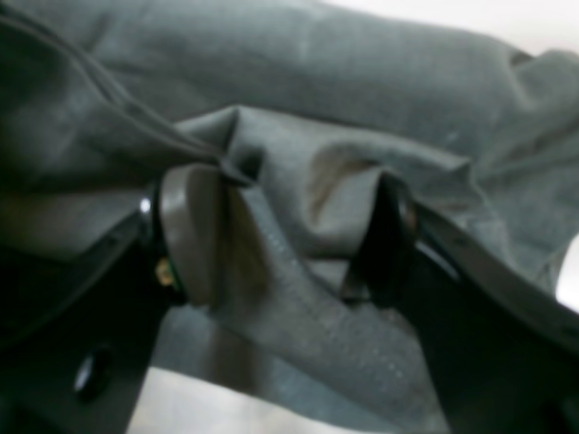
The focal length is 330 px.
Prompt: camera to the point at (511, 341) distance pls
Measure in m.
Response: 0.057 m

Prompt: From the camera, how far is the point at (136, 229) in m?
Response: 0.084 m

Prompt: Find the real distance, not the image one, between the point at (136, 229) and the point at (452, 248). Measure in m.
Response: 0.076 m

